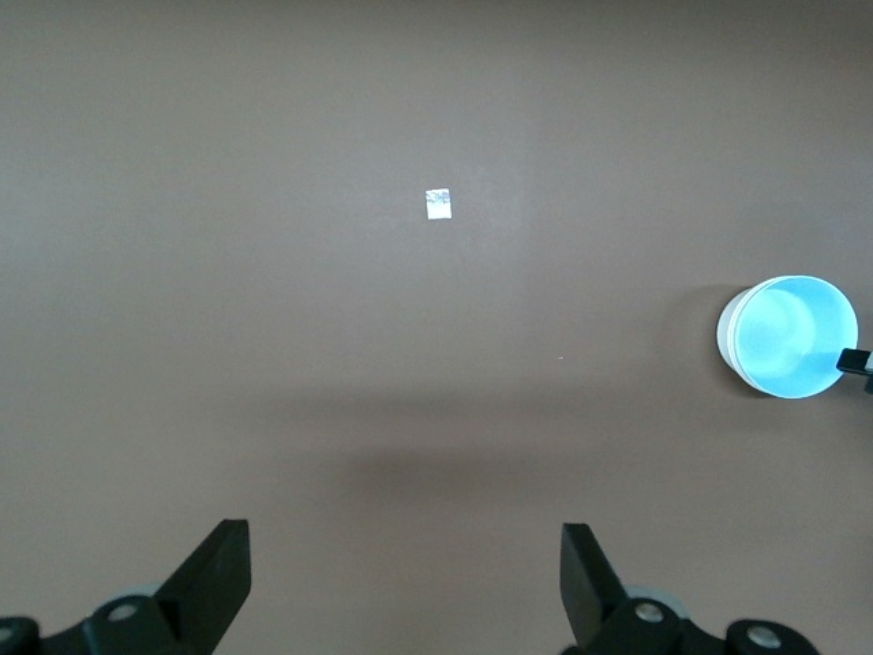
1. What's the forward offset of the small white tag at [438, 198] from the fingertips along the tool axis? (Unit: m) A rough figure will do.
0.40
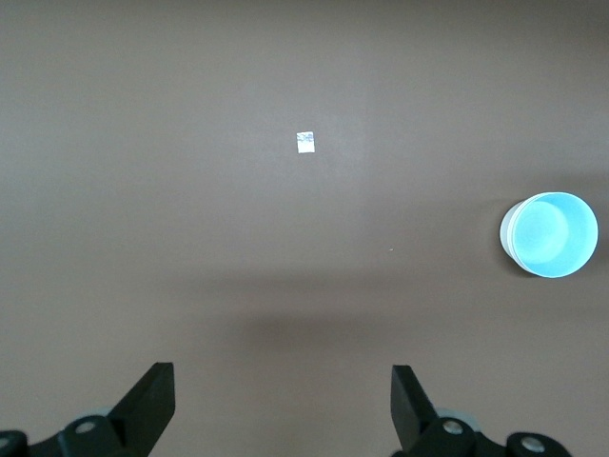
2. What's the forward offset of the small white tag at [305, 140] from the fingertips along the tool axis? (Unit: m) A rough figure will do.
0.40
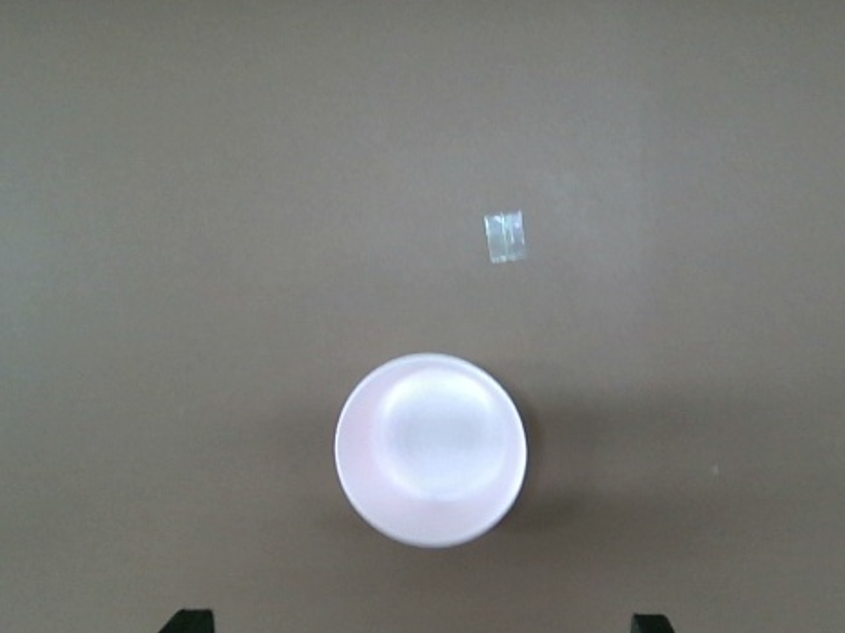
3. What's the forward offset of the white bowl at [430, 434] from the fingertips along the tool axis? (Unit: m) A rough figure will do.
0.31
